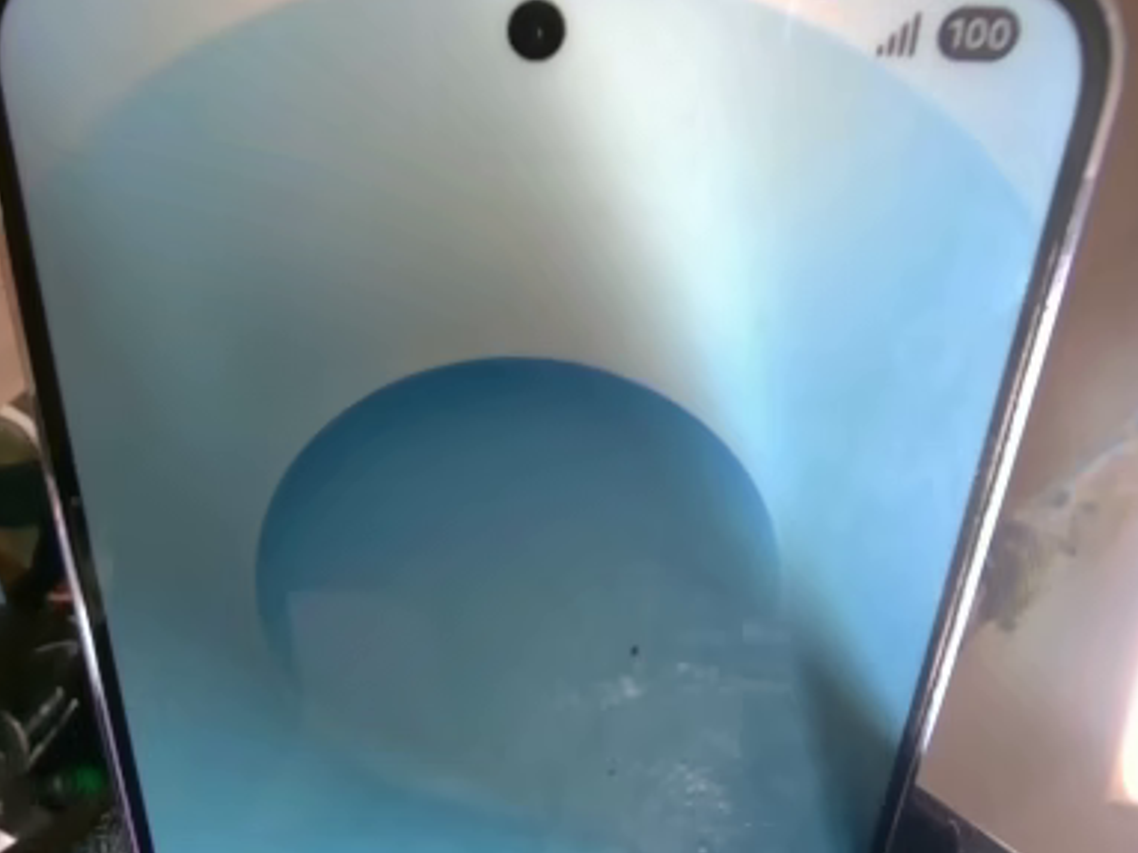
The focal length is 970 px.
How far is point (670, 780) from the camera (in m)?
0.09
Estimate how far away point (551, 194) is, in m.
0.07
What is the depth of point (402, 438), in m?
0.07
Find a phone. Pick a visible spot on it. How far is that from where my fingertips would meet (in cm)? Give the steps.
Where the fingertips would meet: pixel (497, 827), depth ≈ 9.5 cm
Phone: pixel (542, 248), depth ≈ 6.7 cm
Ahead = object depth - fingertip depth = 6.7 - 9.5 = -2.8 cm
Right of the fingertips ≈ 0.3 cm
Down from the fingertips ≈ -5.0 cm
Straight-line distance = sqrt(ahead^2 + right^2 + down^2) = sqrt((-2.8)^2 + 0.3^2 + (-5.0)^2) = 5.7 cm
